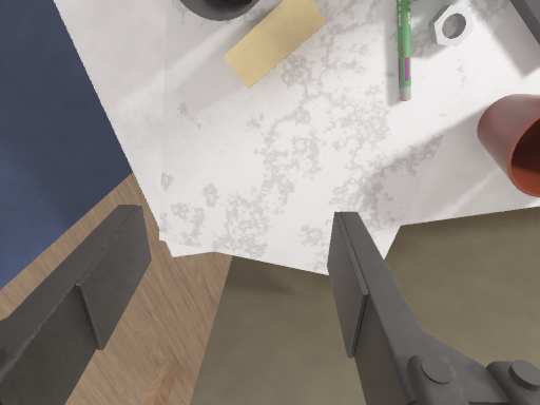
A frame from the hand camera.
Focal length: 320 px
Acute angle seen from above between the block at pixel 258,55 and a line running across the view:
39 degrees
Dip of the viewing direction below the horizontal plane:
61 degrees
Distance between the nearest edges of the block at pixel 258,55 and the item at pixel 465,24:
10.1 centimeters
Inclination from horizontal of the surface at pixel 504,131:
81 degrees
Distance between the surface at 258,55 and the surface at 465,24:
19.3 centimeters
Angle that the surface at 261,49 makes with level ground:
0 degrees
